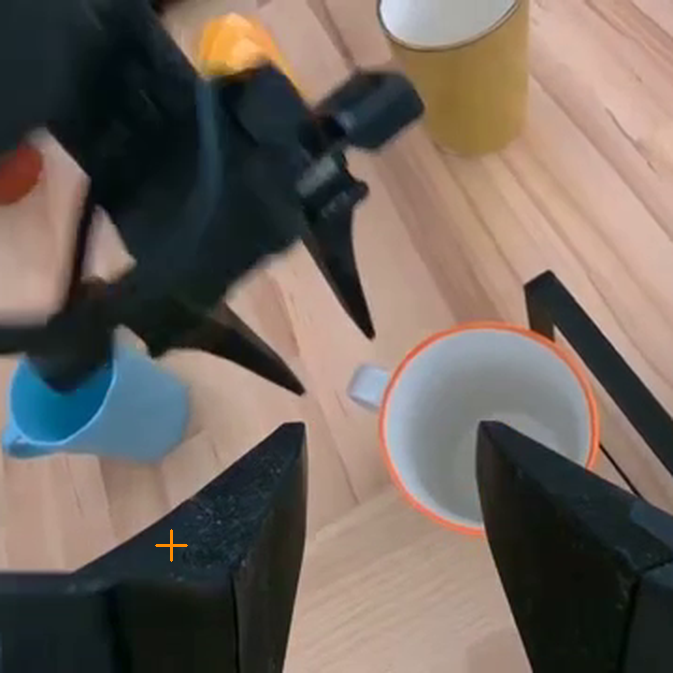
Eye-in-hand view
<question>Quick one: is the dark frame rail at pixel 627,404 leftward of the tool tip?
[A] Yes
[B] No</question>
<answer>B</answer>
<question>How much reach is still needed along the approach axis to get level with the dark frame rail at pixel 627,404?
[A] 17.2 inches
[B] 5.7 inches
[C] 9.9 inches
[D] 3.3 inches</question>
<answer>D</answer>
